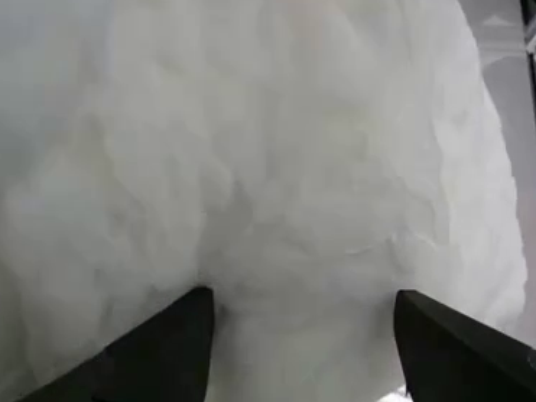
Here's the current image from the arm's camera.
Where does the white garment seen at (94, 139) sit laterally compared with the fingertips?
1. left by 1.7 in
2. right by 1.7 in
1
